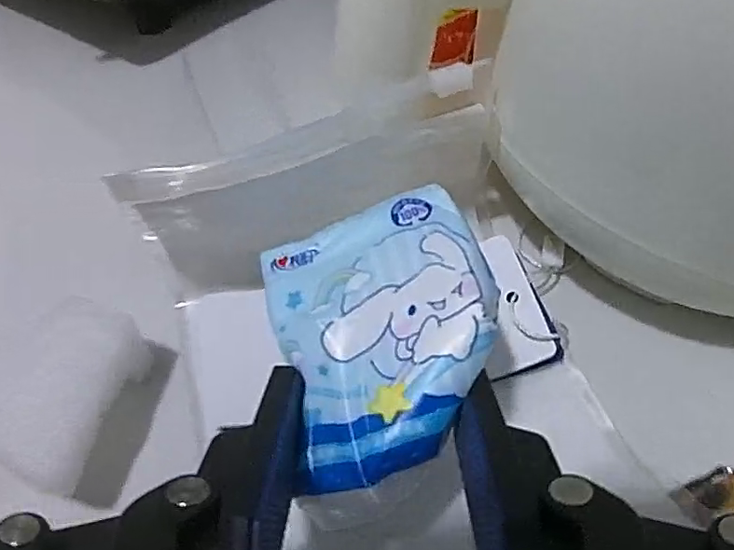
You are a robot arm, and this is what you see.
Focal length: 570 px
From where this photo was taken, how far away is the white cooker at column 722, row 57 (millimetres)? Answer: Estimated at 103 mm.
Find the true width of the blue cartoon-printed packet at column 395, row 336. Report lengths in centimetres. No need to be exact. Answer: Maybe 5 cm.
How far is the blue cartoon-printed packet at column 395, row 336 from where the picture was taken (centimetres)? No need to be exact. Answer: The blue cartoon-printed packet at column 395, row 336 sits about 12 cm away.
